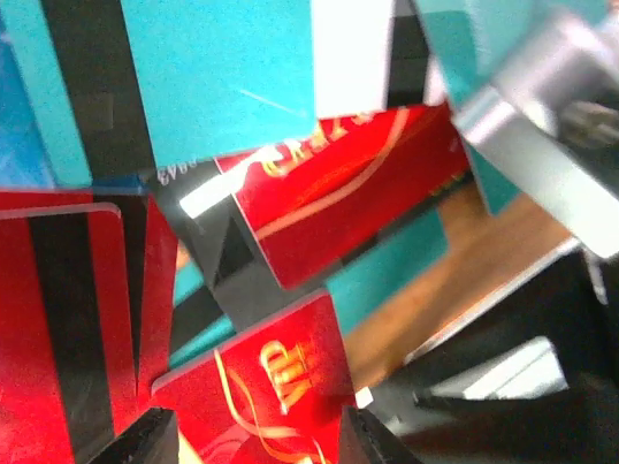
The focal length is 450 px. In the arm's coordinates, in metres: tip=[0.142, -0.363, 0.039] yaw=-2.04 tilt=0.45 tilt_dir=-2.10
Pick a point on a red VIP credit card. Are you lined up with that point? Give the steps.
Red VIP credit card: at (257, 405)
Going straight down, the gripper lands at: (213, 358)
Gap right in the picture ≈ 0.014 m
Gap up in the picture ≈ -0.022 m
Picture right, in the arm's axes = (cos(yaw), sin(yaw)) = (cos(-2.04), sin(-2.04)) = (-0.452, -0.892)
Picture up, in the arm's axes = (-sin(yaw), cos(yaw)) = (0.892, -0.452)
Move = gap right × picture right + gap up × picture up = 0.014 × (-0.452, -0.892) + (-0.022) × (0.892, -0.452) = (-0.026, -0.003) m
New position = tip + move = (0.142, -0.363) + (-0.026, -0.003) = (0.116, -0.366) m
Distance to move = √((-0.026)² + (-0.003)²) = 0.026 m
Lined up (within 0.02 m)? 0.026 ≥ 0.02, so no
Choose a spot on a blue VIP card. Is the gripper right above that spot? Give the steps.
Blue VIP card: at (139, 85)
Going straight down, the gripper lands at: (213, 358)
Gap right in the picture ≈ -0.012 m
Gap up in the picture ≈ 0.067 m
Picture right, in the arm's axes = (cos(yaw), sin(yaw)) = (cos(-2.04), sin(-2.04)) = (-0.452, -0.892)
Picture up, in the arm's axes = (-sin(yaw), cos(yaw)) = (0.892, -0.452)
Move = gap right × picture right + gap up × picture up = -0.012 × (-0.452, -0.892) + 0.067 × (0.892, -0.452) = (0.065, -0.020) m
New position = tip + move = (0.142, -0.363) + (0.065, -0.020) = (0.207, -0.383) m
Distance to move = √(0.065² + (-0.020)²) = 0.068 m
Lined up (within 0.02 m)? 0.068 ≥ 0.02, so no
